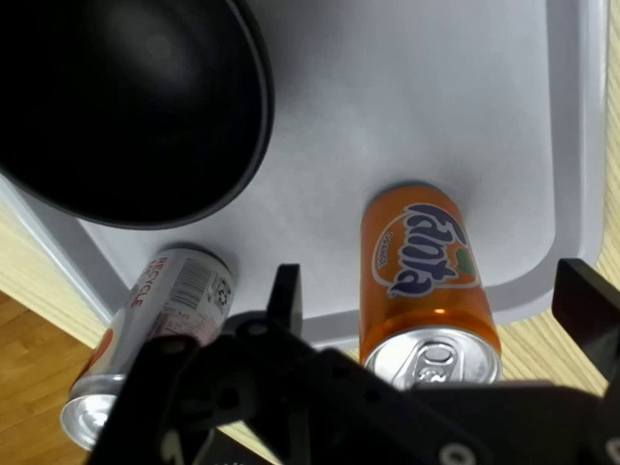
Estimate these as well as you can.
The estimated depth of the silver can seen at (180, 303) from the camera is twenty-five centimetres.
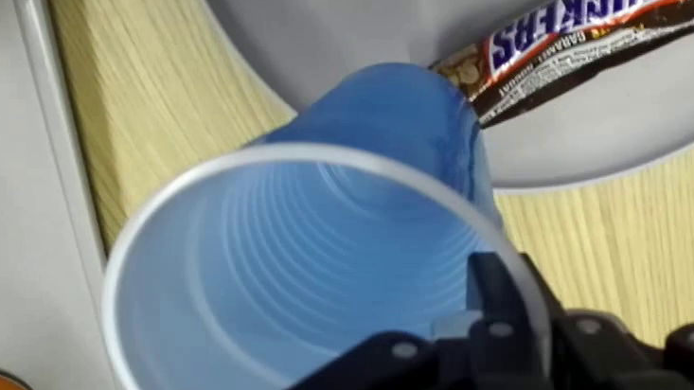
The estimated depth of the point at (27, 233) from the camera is thirty-seven centimetres.
